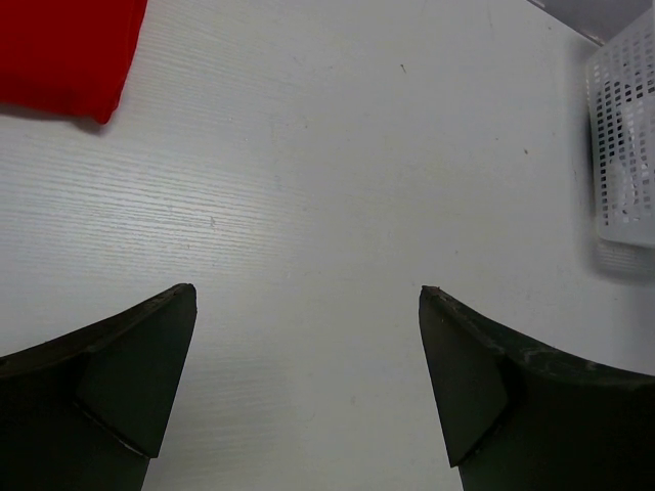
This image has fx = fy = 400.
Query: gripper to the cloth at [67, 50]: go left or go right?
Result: left
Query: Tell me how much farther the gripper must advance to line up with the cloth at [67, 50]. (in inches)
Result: 6.3
